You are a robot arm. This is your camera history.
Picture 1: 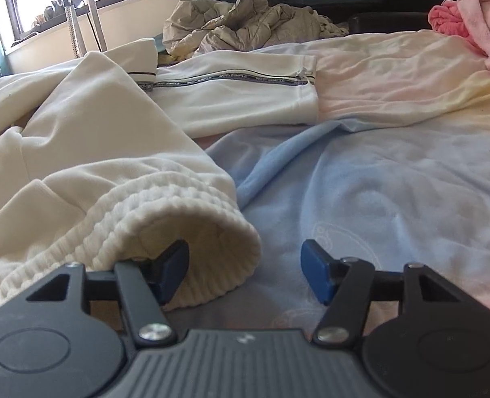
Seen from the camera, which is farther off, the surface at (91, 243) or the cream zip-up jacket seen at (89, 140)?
the cream zip-up jacket seen at (89, 140)
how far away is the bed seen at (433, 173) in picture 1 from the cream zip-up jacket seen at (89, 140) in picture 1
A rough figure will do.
roughly 29 centimeters
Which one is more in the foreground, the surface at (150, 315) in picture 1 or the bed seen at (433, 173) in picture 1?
the surface at (150, 315) in picture 1
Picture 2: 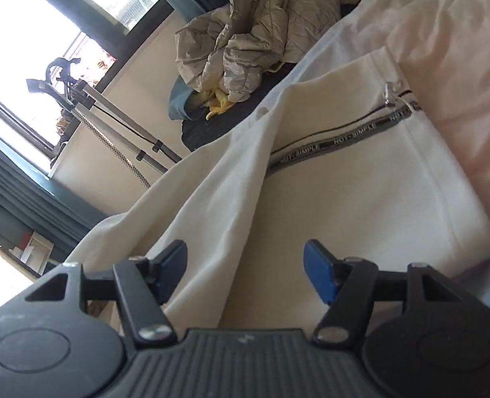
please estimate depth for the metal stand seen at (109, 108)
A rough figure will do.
roughly 105 centimeters
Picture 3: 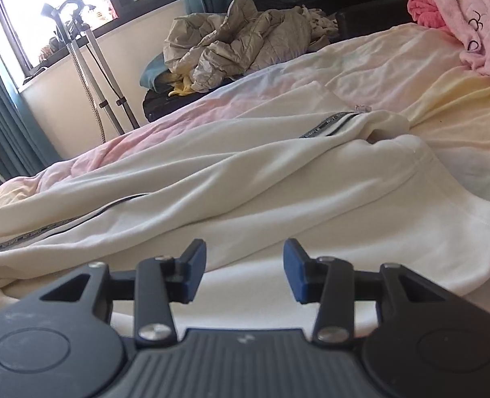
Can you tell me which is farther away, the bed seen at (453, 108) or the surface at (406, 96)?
the surface at (406, 96)
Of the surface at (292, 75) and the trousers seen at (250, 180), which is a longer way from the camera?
the surface at (292, 75)
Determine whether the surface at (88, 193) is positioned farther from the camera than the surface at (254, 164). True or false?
true
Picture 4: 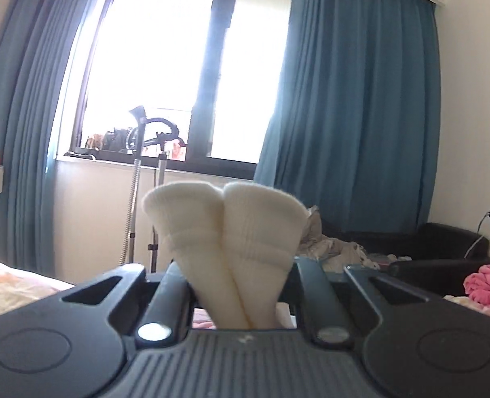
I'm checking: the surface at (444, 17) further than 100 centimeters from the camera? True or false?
true
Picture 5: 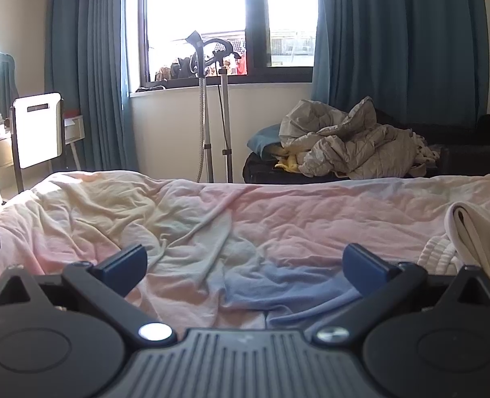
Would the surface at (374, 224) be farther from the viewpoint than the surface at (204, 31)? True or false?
false
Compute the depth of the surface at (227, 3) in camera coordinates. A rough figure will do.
roughly 169 centimeters
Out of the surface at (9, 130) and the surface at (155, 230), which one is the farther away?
the surface at (9, 130)
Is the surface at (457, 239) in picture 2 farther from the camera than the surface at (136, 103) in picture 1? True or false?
false
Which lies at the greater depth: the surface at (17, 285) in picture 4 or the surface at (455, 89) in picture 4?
the surface at (455, 89) in picture 4
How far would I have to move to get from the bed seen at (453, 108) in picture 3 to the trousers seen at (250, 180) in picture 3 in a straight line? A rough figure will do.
roughly 31 centimeters
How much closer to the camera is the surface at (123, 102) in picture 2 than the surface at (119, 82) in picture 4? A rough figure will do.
33 centimeters
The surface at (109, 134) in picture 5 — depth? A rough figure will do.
roughly 181 centimeters
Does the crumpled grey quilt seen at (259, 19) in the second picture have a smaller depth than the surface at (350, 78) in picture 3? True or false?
false
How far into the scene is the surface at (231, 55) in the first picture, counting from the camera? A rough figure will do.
roughly 44 centimeters
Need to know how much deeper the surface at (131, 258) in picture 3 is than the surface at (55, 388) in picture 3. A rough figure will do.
roughly 27 centimeters
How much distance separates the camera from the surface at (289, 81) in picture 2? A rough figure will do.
roughly 35 centimeters
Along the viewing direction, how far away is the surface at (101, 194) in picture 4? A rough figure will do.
roughly 156 centimeters
